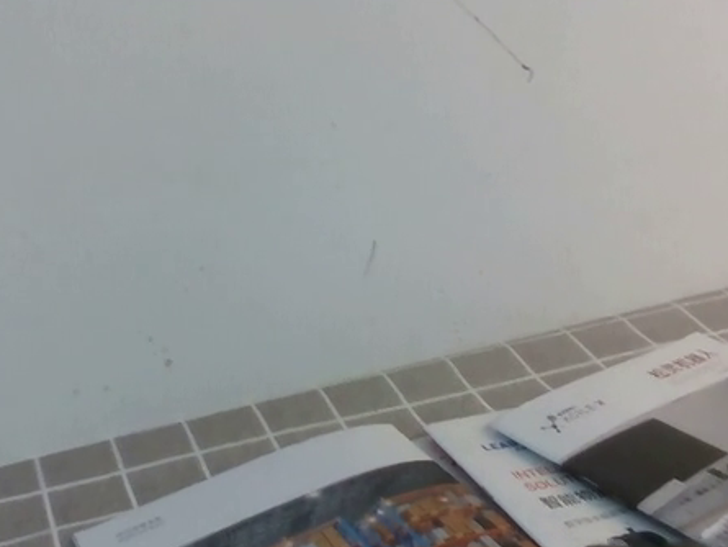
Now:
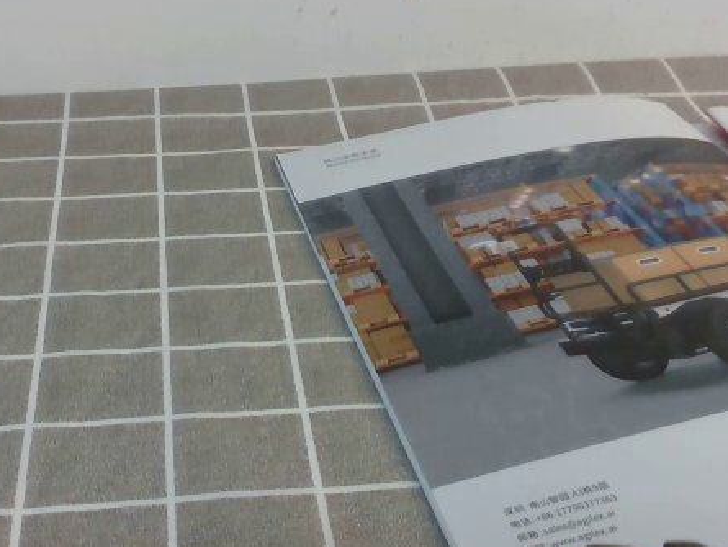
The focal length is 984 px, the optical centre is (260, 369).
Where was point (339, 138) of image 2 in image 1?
[128, 504]
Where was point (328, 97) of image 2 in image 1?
[113, 460]
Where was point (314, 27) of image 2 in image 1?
[92, 403]
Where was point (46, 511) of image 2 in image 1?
out of view
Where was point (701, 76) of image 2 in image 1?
[417, 386]
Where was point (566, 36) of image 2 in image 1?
[305, 371]
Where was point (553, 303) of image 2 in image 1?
out of view
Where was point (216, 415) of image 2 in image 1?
out of view
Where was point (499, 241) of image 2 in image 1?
out of view
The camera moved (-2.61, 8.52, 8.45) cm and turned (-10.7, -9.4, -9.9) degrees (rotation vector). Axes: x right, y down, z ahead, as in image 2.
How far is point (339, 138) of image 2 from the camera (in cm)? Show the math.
Match in image 1: (128, 504)
Lens distortion: small
Without the rotation = (128, 504) rotated by (10.7, 9.4, 9.9) degrees = (285, 309)
Disparity in y = 309 − 138 = 171 px
Pixels from centre = 309 − 369 = -60 px
Depth = (focal length × move down − pixels from centre × move ahead) / disparity = (984 × 8.52 − (-60) × 8.45) / 171 = (8383.68 − (-507)) / 171 = 8890.68 / 171 = 52.0 cm
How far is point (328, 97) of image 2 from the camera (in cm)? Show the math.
Match in image 1: (113, 460)
Lens distortion: small
Without the rotation = (113, 460) rotated by (10.7, 9.4, 9.9) degrees = (278, 264)
Disparity in y = 264 − 97 = 167 px
Pixels from centre = 264 − 369 = -105 px
Depth = (focal length × move down − pixels from centre × move ahead) / disparity = (984 × 8.52 − (-105) × 8.45) / 167 = (8383.68 − (-887.25)) / 167 = 9270.93 / 167 = 55.5 cm
